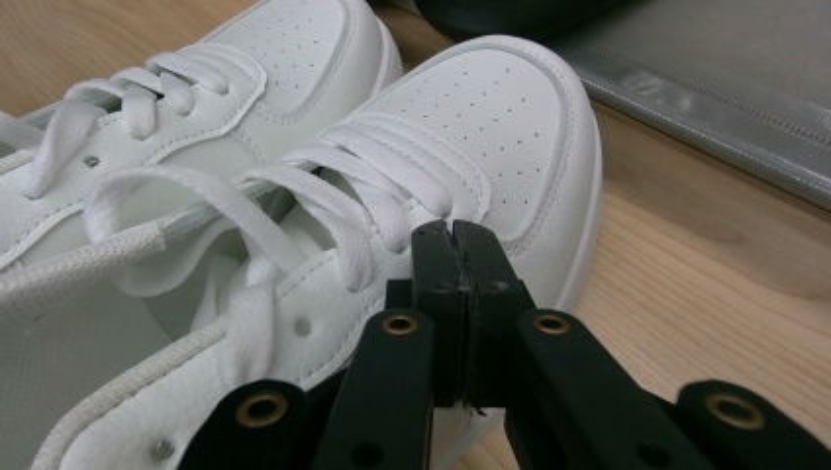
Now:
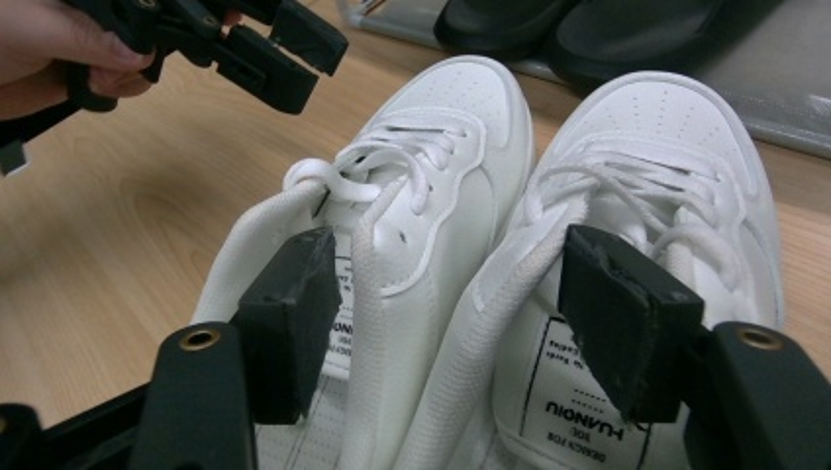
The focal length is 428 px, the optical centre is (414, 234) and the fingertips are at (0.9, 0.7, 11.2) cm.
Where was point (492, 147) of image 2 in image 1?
[269, 112]
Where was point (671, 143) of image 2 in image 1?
[438, 148]
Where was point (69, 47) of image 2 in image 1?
out of view
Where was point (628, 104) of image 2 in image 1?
[450, 80]
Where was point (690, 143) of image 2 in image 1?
[468, 152]
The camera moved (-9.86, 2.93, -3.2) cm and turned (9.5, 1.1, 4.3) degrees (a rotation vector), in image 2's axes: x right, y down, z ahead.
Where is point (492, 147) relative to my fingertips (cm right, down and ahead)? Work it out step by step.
Same point in image 1: (269, 112)
Lens distortion: small
Corrected for the turn = (269, 112) rotated by (-9.5, -1.1, -4.3) degrees = (258, 196)
Shift in x = 258 − 492 = -234 px
Pixels from centre = 258 − 414 = -156 px
Depth = (focal length × move right − pixels from centre × move ahead) / shift = (428 × (-9.86) − (-156) × (-3.2)) / (-234) = (-4220.08 − 499.2) / (-234) = -4719.28 / (-234) = 20.2 cm
Right of the camera = (x − centre x) × depth / focal length = (492 − 414) × 20.2 / 428 = 3.7 cm
Down from the camera = (y − centre y) × depth / focal length = (147 − 234) × 20.2 / 428 = -4.1 cm
Offset = (right, down, depth) − fingertips = (3.7, -4.1, 20.2) − (0.9, 0.7, 11.2) = (2.8, -4.8, 9.0) cm
Would the fingertips close on that exact spot? no
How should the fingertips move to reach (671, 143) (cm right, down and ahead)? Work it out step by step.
Same point in image 1: (438, 148)
Lens distortion: small
Corrected for the turn = (438, 148) rotated by (-9.5, -1.1, -4.3) degrees = (426, 219)
Shift in x = 426 − 671 = -245 px
Pixels from centre = 426 − 414 = 12 px
Depth = (focal length × move right − pixels from centre × move ahead) / shift = (428 × (-9.86) − 12 × (-3.2)) / (-245) = (-4220.08 − (-38.4)) / (-245) = -4181.68 / (-245) = 17.1 cm
Right of the camera = (x − centre x) × depth / focal length = (671 − 414) × 17.1 / 428 = 10.3 cm
Down from the camera = (y − centre y) × depth / focal length = (143 − 234) × 17.1 / 428 = -3.6 cm
Offset = (right, down, depth) − fingertips = (10.3, -3.6, 17.1) − (0.9, 0.7, 11.2) = (9.4, -4.3, 5.9) cm
Would the fingertips close on that exact spot? no
